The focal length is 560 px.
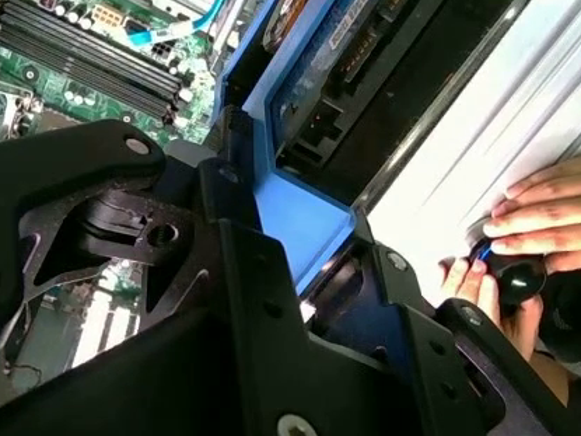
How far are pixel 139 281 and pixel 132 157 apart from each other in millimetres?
402

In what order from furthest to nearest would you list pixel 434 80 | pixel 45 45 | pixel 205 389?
pixel 45 45 → pixel 434 80 → pixel 205 389

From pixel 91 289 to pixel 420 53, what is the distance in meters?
0.427

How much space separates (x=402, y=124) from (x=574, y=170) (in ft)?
1.264

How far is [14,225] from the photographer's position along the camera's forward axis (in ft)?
0.243

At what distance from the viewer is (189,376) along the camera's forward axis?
74mm

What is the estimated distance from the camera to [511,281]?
0.487 metres

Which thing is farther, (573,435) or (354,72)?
(354,72)

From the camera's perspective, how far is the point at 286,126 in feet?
0.474

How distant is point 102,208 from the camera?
0.101 metres

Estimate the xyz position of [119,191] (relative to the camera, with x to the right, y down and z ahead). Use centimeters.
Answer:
(-3.2, -0.5, 10.1)

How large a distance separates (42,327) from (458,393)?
39.7cm

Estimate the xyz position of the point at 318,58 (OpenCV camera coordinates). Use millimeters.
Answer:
(7, -41, 143)

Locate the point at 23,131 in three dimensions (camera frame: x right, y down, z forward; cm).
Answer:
(-20.4, -6.6, 40.3)

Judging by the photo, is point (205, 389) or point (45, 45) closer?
point (205, 389)

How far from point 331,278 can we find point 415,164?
0.350 m

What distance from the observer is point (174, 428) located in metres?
0.066

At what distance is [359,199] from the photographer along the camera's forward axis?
145 mm

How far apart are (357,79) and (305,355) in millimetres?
75

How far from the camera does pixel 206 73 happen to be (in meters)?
0.390

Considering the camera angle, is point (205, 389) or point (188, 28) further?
point (188, 28)

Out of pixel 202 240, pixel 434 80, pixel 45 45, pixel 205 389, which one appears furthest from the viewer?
pixel 45 45

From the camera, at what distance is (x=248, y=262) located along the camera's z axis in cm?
9.0
